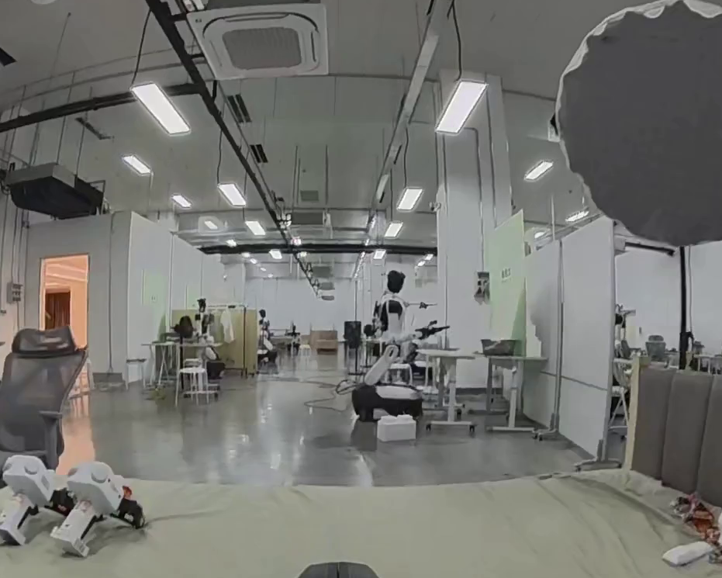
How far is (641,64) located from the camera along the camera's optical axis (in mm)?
1058

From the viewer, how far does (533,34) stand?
5.03 meters

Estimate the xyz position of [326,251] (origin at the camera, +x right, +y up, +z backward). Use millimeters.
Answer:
(-583, 640, -7463)

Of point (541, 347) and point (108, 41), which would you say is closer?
point (541, 347)

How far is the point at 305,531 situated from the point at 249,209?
24.695 ft

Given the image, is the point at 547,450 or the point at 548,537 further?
the point at 547,450

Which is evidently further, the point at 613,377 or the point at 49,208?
the point at 49,208

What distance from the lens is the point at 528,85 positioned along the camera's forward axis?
6298mm

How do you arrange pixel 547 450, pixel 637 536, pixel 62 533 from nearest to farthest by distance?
pixel 62 533
pixel 637 536
pixel 547 450

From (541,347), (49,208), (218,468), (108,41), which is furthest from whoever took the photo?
(49,208)

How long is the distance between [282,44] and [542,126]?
17.080 feet

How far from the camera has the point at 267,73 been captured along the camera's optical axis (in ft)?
12.18

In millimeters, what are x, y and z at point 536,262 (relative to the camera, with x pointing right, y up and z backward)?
(1775, 316, -4294)

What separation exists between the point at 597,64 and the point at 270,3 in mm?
2658

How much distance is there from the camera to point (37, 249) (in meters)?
6.26

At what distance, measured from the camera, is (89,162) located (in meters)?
6.66

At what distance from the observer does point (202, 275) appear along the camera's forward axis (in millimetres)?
7179

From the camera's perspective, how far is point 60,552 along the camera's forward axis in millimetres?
633

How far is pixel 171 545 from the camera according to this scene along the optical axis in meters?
0.74

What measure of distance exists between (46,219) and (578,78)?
8.17 metres

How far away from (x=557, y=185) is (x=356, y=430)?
572.0 centimetres

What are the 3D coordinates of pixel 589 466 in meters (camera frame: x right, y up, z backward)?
(1.610, -1.158, -2.621)

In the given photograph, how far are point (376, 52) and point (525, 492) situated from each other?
6.30 m
